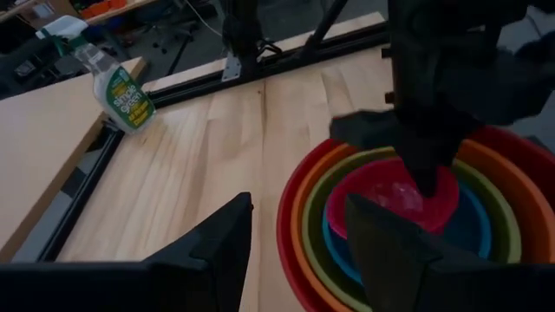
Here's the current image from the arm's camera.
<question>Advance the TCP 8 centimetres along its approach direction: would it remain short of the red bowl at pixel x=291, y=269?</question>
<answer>yep</answer>
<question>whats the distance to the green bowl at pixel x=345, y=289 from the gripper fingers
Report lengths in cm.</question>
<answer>roughly 16.9 centimetres</answer>
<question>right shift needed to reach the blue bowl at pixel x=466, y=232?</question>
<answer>yep</answer>
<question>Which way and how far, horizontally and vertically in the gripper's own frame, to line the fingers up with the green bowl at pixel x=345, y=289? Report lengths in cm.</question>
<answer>4.6 centimetres right and 13.4 centimetres down</answer>
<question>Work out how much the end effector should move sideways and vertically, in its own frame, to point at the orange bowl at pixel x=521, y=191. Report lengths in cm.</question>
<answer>20.4 centimetres right and 5.6 centimetres down</answer>
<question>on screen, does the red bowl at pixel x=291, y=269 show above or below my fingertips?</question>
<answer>below</answer>
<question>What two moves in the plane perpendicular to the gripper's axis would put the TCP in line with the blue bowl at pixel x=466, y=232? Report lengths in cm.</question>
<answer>16.7 centimetres right and 10.1 centimetres down</answer>
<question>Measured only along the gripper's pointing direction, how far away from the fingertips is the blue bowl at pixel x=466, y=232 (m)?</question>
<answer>roughly 0.128 metres</answer>
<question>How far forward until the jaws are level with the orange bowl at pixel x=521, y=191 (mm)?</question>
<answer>roughly 125 millimetres</answer>
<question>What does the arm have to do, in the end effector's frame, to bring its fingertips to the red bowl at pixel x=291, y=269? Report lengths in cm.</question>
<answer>0.1 centimetres right, 12.7 centimetres down and 10.9 centimetres forward</answer>
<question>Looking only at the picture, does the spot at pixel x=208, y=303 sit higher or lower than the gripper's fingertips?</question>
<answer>lower</answer>
